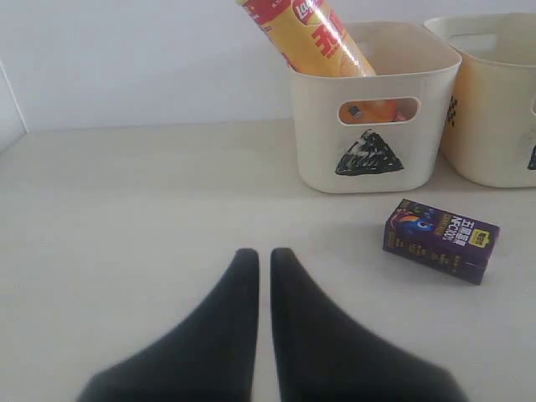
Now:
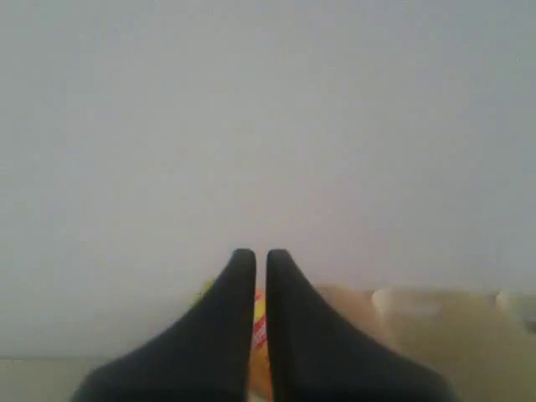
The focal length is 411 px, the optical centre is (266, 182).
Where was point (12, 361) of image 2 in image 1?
[72, 127]
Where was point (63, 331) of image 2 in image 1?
[112, 93]
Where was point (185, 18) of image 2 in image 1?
out of view
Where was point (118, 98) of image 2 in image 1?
out of view
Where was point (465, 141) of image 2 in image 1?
out of view
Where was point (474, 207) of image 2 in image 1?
out of view
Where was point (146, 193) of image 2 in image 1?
out of view
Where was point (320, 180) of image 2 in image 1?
out of view
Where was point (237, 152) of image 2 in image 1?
out of view
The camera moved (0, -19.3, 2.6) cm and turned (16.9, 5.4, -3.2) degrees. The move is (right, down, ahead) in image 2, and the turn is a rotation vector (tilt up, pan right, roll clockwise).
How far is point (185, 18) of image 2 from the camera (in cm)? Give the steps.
Match in image 1: out of view, so can't triangulate
Depth by eye ~ 48.8 cm
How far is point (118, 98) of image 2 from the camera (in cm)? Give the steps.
Match in image 1: out of view, so can't triangulate
Depth by eye ~ 53.5 cm
